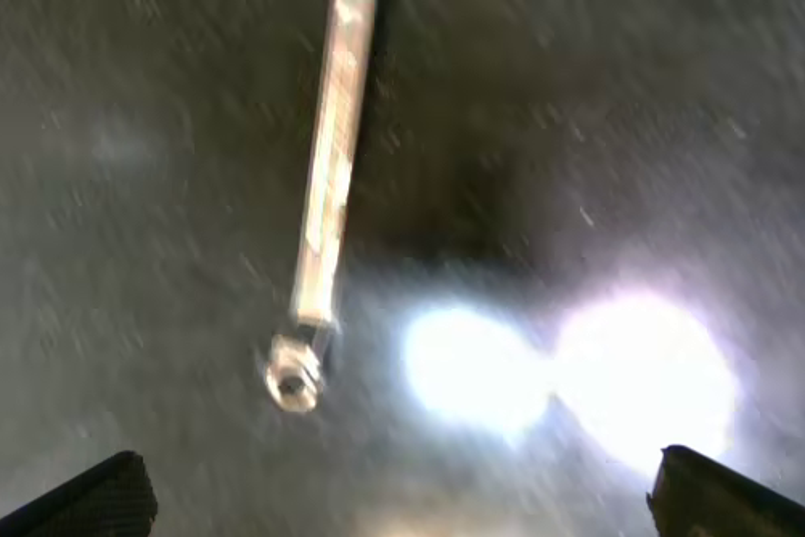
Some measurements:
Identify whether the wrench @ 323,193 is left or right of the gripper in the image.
For the wrench @ 323,193, it's left.
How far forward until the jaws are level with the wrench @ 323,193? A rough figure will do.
Around 11cm to go.
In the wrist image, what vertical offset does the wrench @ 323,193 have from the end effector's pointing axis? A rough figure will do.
Nudge it 2cm up.
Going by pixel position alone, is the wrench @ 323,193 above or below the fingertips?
The wrench @ 323,193 appears above the fingertips in the shot.
